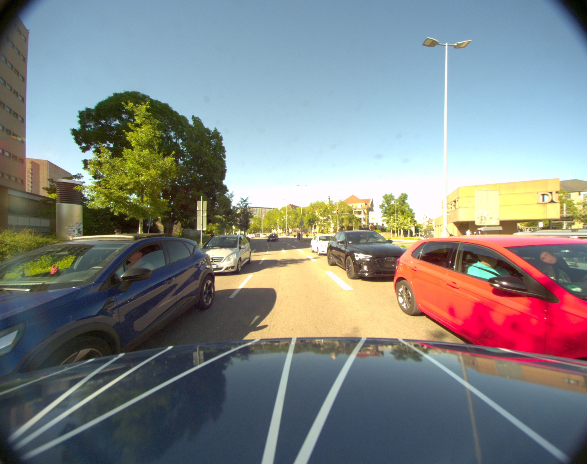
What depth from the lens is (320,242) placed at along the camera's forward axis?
1467cm

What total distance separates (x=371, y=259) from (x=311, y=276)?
8.78 feet

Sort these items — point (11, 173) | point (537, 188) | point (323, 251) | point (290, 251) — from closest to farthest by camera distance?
point (323, 251)
point (290, 251)
point (537, 188)
point (11, 173)

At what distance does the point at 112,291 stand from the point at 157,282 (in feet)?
2.40

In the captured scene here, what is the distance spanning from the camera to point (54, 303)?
6.31ft

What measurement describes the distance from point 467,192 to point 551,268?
32.6m

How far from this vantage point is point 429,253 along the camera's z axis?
3394 mm

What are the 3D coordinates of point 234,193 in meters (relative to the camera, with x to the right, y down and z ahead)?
(-5.81, -3.94, 19.77)

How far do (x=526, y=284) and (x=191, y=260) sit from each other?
4.73 m

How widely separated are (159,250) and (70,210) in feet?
39.9

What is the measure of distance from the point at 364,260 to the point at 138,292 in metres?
5.41

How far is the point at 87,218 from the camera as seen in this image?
49.7ft

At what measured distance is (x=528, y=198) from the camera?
2495cm

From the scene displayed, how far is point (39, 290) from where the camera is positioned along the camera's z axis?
7.70 ft

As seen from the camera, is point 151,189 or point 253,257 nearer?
point 151,189

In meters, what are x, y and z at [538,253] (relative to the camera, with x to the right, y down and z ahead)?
(2.80, 0.22, 2.36)

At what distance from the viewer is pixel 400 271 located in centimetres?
394

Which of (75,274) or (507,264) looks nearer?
(507,264)

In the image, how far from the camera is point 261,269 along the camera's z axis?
9912 millimetres

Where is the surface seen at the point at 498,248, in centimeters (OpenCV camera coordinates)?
(269, 19, 271)

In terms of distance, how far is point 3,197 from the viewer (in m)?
15.2

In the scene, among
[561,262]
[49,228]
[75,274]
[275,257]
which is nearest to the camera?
[561,262]

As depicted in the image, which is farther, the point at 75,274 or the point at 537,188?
the point at 537,188
